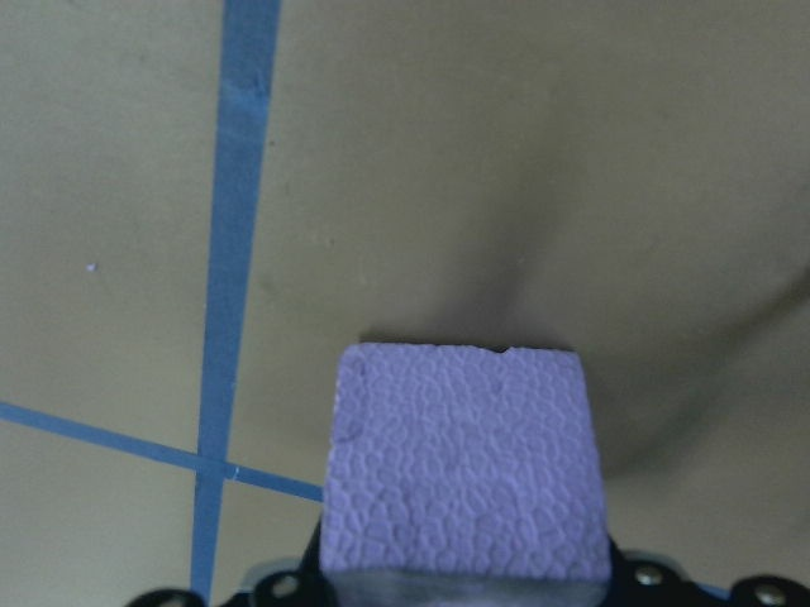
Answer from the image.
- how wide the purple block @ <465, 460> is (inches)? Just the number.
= 2.3
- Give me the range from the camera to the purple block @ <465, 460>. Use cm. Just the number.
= 12.6
